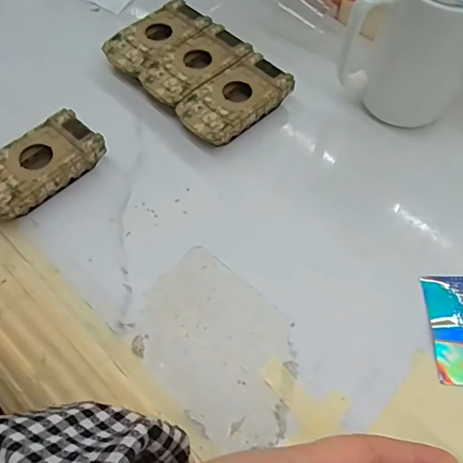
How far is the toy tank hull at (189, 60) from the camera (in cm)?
42.9
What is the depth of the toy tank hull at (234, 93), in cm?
40.9
